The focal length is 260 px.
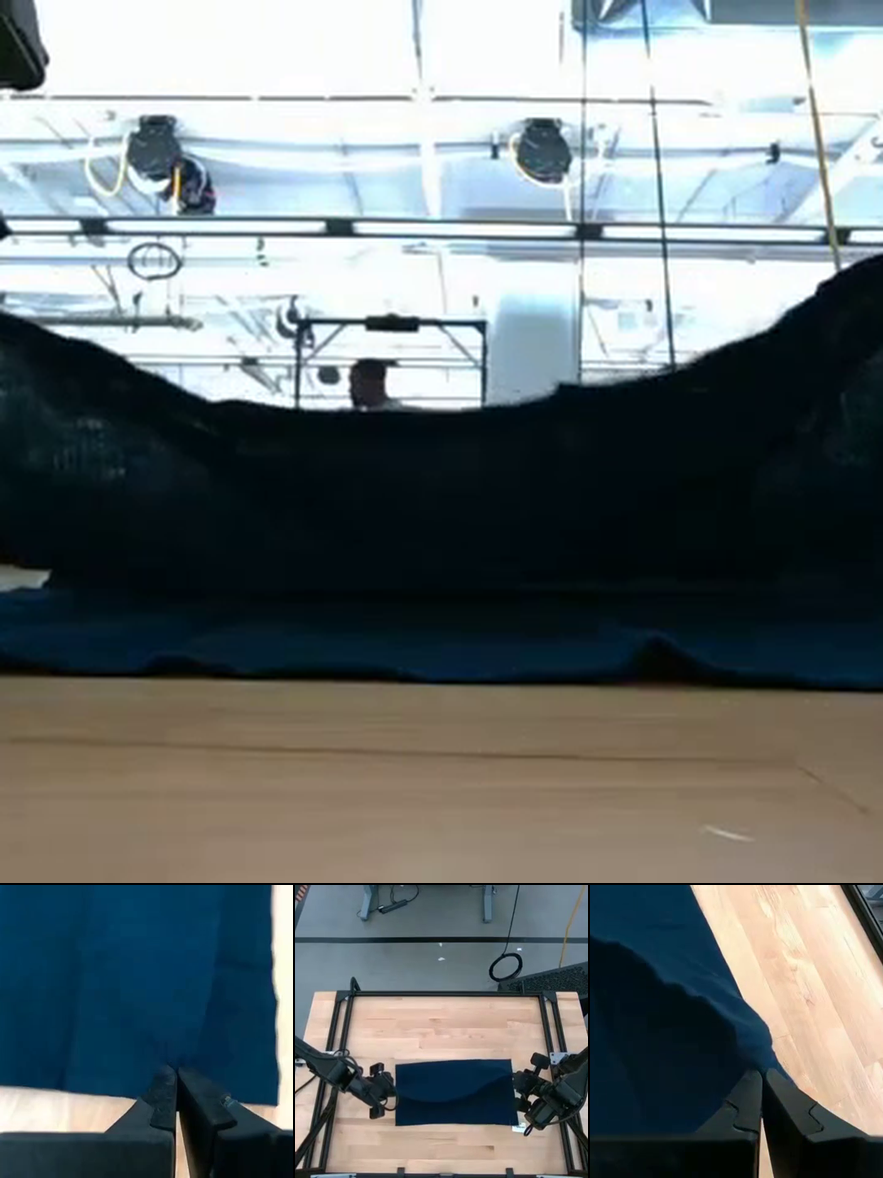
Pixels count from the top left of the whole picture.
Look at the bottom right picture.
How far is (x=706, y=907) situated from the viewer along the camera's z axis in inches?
13.55

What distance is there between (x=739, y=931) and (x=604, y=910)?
0.162 m

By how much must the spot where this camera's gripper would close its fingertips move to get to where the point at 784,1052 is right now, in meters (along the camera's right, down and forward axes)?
(0.046, 0.007, 0.207)

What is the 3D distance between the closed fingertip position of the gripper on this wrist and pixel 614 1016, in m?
0.190

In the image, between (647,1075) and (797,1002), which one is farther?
(797,1002)

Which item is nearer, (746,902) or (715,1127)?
(715,1127)

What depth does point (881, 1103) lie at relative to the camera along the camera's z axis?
13.79 inches

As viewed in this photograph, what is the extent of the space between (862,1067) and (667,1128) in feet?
0.885

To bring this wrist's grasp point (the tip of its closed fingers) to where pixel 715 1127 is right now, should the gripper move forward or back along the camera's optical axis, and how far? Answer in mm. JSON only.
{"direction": "back", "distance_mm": 49}

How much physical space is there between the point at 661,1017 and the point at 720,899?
8.00 inches

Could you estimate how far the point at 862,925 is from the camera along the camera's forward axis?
0.474 meters

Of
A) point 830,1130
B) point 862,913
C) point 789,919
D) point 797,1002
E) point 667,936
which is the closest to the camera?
point 830,1130

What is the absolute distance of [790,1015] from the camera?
0.339m

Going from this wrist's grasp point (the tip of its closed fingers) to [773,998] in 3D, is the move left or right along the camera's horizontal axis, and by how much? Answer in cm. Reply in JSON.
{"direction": "right", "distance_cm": 3.6}

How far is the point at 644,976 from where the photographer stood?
0.257 metres

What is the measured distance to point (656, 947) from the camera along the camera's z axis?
27.7 cm

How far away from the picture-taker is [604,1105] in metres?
0.219

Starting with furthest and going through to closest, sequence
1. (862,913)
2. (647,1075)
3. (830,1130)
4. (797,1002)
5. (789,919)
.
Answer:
1. (862,913)
2. (789,919)
3. (797,1002)
4. (647,1075)
5. (830,1130)

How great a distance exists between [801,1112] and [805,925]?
0.404 m

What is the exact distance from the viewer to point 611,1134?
0.698 feet

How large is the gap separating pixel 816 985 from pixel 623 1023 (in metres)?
0.262

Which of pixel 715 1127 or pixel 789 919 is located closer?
pixel 715 1127

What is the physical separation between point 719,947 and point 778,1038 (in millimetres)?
135

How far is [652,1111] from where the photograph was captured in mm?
226

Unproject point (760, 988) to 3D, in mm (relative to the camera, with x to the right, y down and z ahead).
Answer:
(30, -54, 334)

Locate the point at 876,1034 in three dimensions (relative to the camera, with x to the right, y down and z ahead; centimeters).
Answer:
(21.2, 0.4, 39.4)

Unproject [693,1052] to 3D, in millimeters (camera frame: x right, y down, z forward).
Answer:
(-39, 19, 239)
